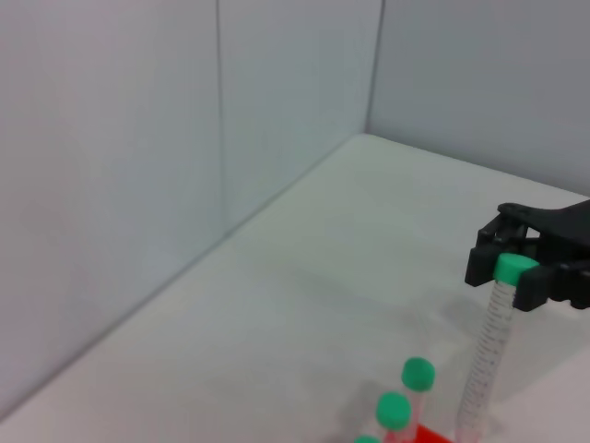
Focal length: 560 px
Range to pixel (362, 56)?
Answer: about 0.813 m
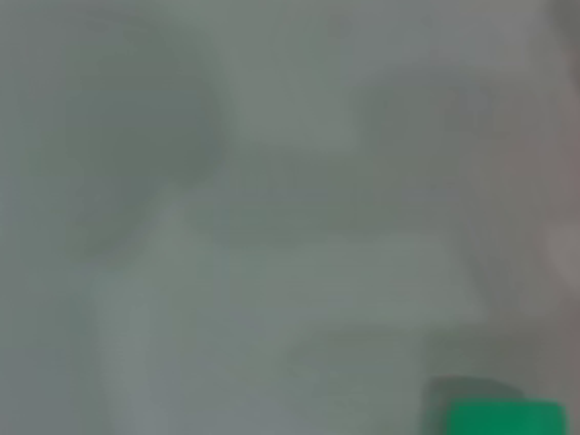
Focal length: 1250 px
Range to pixel (255, 159)?
Answer: about 0.241 m
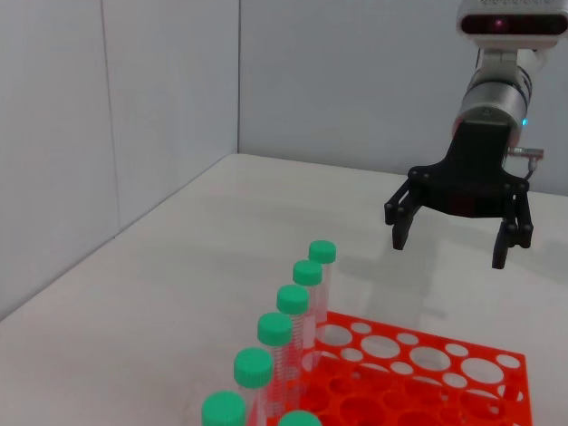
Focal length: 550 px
Range to pixel (418, 272)?
Answer: about 0.633 m
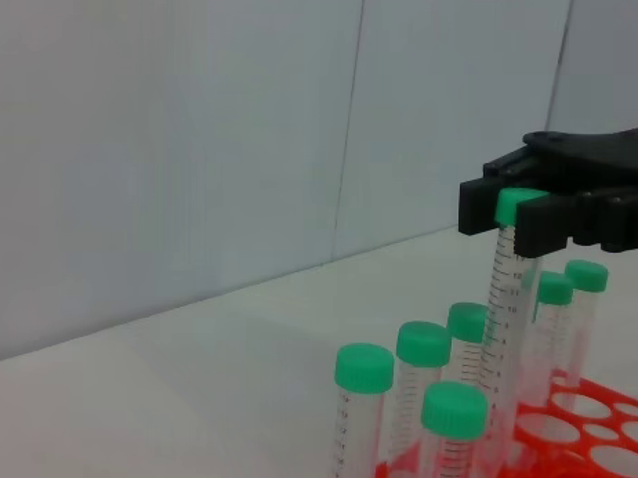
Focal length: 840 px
Range to pixel (275, 223)?
Answer: about 0.679 m
